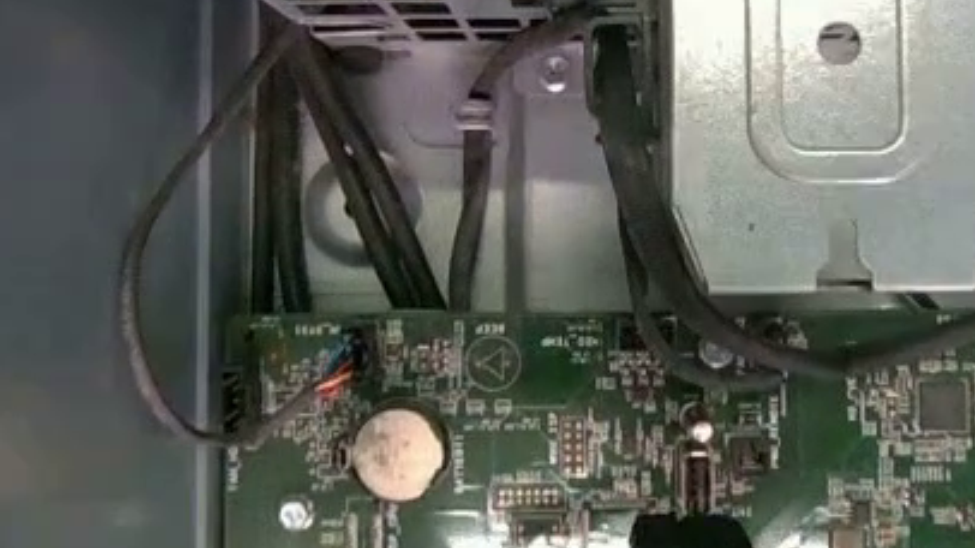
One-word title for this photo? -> Electronics
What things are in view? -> A green circuit board, a round coin battery, dark cables, some colored wires, metal panels and a black object at the bottom edge.
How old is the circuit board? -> I can't tell its age from the photo.
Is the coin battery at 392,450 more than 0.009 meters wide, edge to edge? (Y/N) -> Y
